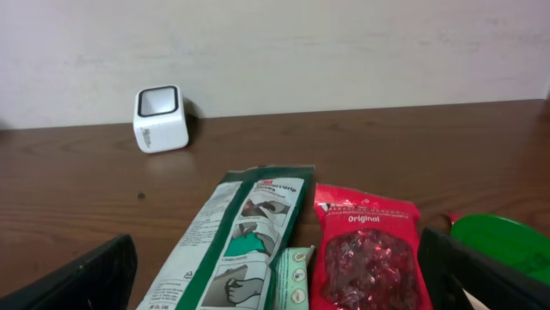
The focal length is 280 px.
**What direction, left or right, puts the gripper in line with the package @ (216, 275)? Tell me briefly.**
Hmm, left.

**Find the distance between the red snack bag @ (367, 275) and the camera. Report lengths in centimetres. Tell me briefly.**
The red snack bag @ (367, 275) sits about 23.5 centimeters away.

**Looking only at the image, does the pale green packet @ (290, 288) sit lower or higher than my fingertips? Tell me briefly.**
The pale green packet @ (290, 288) is lower in the image.

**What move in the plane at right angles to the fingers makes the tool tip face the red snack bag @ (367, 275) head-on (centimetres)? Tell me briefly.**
Go 8.0 centimeters right and 12.1 centimeters down.

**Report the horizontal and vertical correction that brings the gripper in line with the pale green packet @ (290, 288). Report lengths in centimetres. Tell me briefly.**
Go 1.5 centimeters right and 12.8 centimeters down.

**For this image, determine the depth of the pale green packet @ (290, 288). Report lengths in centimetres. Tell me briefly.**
That's 23.2 centimeters.

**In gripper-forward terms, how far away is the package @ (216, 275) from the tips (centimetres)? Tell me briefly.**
10.4 centimeters or so.

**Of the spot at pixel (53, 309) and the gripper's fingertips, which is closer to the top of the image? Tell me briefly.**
The gripper's fingertips are closer to the top edge than the spot at pixel (53, 309).

